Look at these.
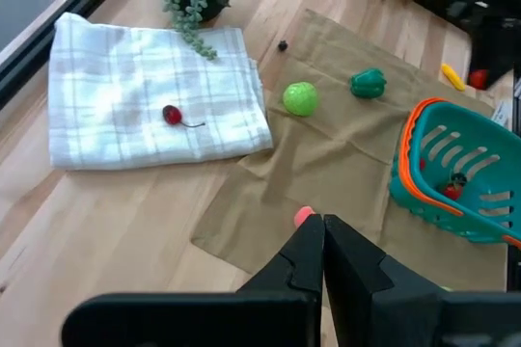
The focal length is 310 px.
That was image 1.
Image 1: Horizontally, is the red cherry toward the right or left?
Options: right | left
left
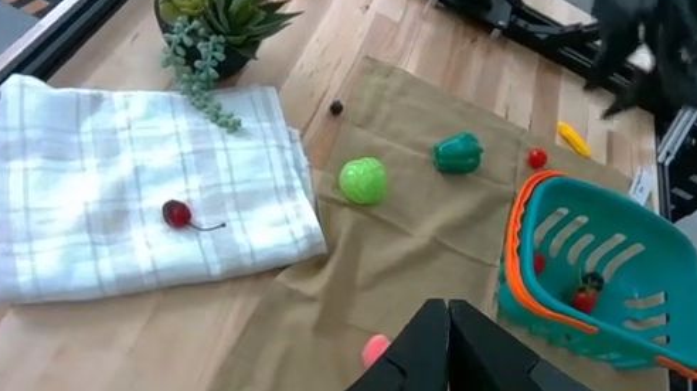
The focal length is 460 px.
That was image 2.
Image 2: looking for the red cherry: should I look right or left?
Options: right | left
right
